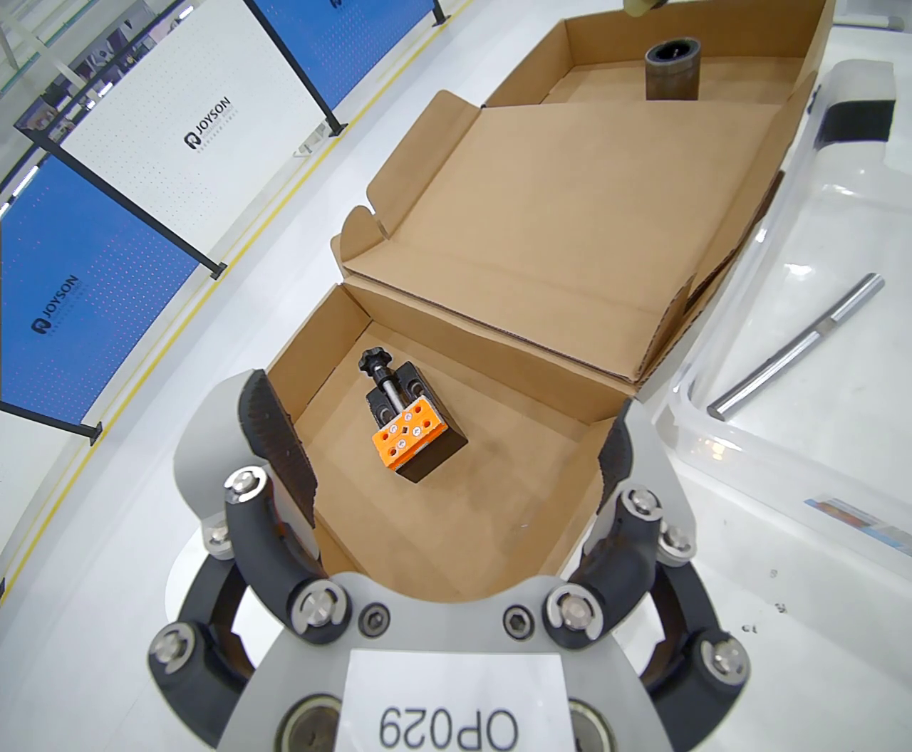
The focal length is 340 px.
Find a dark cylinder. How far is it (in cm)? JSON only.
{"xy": [672, 63], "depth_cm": 29.6}
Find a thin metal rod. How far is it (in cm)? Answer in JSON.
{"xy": [771, 369], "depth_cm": 21.3}
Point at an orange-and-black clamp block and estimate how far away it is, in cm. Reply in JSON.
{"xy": [419, 434], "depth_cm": 25.7}
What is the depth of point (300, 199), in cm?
226.0
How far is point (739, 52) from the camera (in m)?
0.352
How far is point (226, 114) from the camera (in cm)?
197.3
